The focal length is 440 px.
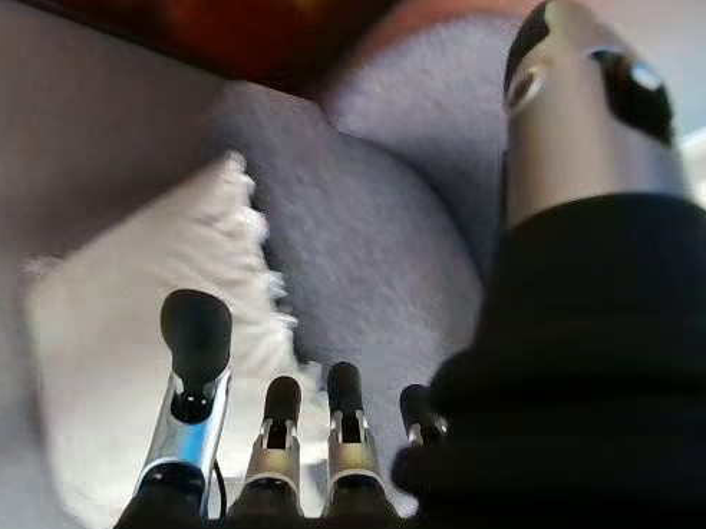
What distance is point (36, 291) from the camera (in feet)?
2.039

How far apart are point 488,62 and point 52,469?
983 mm

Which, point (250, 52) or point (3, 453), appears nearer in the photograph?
point (3, 453)

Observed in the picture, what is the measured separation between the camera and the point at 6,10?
2.798ft

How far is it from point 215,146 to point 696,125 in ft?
3.189

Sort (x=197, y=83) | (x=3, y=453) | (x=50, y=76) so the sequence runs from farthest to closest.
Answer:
(x=197, y=83)
(x=50, y=76)
(x=3, y=453)

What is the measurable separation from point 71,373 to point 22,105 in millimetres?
575

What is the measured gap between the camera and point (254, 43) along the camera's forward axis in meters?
1.289

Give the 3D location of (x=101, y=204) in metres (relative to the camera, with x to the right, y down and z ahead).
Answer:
(-0.500, -0.121, 0.832)

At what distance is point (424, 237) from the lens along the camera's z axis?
0.861 meters

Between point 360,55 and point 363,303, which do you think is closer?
point 363,303

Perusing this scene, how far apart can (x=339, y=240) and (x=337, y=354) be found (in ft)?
0.553

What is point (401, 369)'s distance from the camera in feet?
2.053

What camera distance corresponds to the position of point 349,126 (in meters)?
0.801

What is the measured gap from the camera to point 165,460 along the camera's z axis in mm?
91

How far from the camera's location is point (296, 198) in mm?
621

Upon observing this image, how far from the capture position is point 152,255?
52.5cm

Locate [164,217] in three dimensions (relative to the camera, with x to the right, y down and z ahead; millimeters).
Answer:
(-244, -62, 547)

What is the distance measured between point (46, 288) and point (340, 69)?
1.169m

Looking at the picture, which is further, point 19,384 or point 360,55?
point 360,55

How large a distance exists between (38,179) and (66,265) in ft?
0.885

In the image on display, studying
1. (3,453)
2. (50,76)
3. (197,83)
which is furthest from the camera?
(197,83)

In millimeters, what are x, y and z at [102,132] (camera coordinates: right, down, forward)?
(-537, -284, 905)
